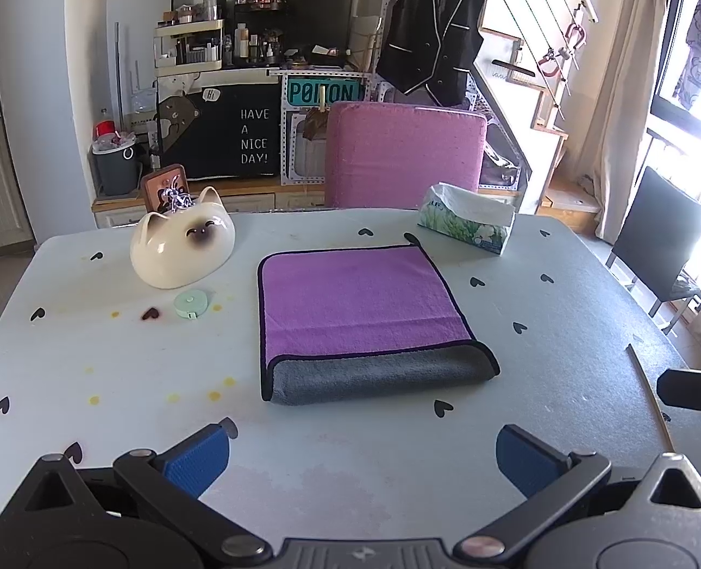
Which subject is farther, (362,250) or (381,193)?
(381,193)

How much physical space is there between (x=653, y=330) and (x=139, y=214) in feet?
7.043

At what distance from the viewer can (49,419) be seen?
0.379 metres

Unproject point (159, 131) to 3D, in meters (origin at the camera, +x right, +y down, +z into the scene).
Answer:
(-0.938, -0.782, 1.752)

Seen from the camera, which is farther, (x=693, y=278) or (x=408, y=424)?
(x=693, y=278)

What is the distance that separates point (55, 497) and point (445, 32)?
77.94 inches

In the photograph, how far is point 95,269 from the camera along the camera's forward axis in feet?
2.000

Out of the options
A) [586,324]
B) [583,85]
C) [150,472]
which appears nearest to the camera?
[150,472]

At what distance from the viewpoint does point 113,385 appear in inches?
17.11

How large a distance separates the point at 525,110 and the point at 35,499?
2366mm

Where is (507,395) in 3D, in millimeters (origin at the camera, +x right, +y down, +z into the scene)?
(202, 140, 480)

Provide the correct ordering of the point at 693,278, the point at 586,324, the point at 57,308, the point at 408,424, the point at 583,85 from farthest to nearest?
the point at 583,85, the point at 693,278, the point at 586,324, the point at 57,308, the point at 408,424

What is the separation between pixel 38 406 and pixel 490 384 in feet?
1.947

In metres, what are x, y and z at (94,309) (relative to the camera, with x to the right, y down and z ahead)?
(-0.393, 0.028, 0.534)

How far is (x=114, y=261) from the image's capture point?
2.074 ft

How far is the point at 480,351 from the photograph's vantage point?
508 mm

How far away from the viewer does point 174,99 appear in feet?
5.477

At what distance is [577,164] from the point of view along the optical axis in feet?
8.829

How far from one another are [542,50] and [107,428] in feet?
7.641

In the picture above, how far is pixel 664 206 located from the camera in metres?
1.269

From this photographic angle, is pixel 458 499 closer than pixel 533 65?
Yes

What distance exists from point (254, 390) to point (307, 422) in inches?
3.03

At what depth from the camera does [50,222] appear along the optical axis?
5.757 ft
